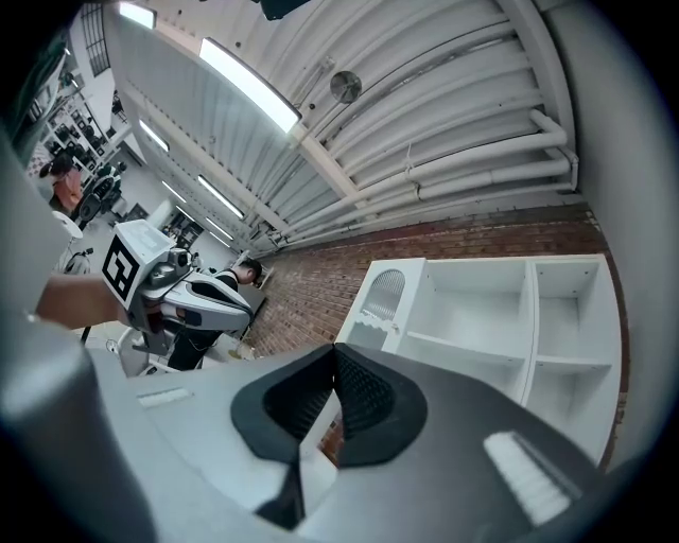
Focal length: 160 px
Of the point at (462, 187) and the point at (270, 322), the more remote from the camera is the point at (270, 322).
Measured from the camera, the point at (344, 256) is 173.0 centimeters away.
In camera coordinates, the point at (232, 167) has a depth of 222.7 centimeters.
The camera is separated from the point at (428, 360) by 60.0 centimeters.
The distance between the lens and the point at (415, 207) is 113.9 centimeters.
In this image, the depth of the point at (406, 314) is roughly 55.3 centimeters.
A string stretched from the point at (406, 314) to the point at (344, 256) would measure 122.9 centimeters.
